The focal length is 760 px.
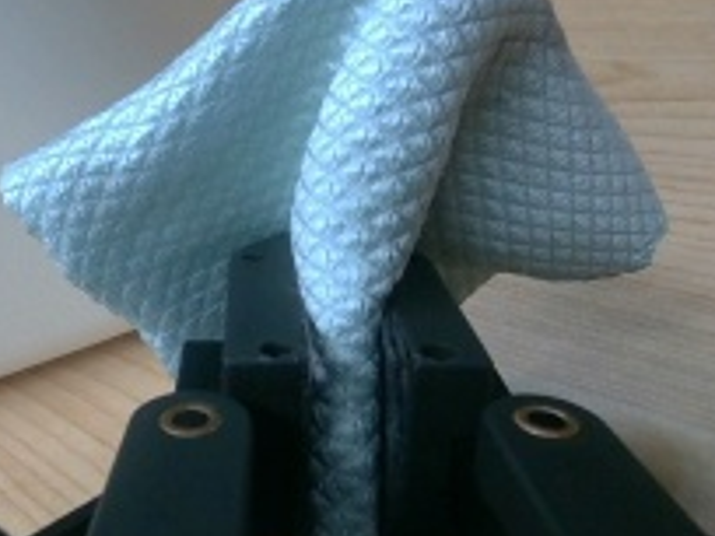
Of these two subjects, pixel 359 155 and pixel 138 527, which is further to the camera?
pixel 359 155

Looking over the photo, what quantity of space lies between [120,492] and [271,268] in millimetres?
41

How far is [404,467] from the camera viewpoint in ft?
0.26

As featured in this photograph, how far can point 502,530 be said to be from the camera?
71 millimetres

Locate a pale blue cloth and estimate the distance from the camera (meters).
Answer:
(418, 113), 0.087 meters

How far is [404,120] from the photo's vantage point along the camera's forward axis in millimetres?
87

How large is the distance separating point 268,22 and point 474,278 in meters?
0.05

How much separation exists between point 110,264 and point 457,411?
1.78 inches

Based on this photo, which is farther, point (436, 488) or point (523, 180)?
point (523, 180)

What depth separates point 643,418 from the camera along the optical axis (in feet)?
0.50

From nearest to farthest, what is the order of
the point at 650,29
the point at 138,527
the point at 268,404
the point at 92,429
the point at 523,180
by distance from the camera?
the point at 138,527 → the point at 268,404 → the point at 523,180 → the point at 92,429 → the point at 650,29

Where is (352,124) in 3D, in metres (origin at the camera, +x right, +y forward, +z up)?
(-0.001, 0.088, 0.016)

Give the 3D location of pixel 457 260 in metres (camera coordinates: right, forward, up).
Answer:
(0.014, 0.114, 0.001)

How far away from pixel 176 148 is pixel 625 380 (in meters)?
0.11

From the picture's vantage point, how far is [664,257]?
0.568ft

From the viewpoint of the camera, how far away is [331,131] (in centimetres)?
8.9

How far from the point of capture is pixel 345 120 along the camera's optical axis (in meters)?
0.09

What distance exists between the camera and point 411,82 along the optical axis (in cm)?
8.7
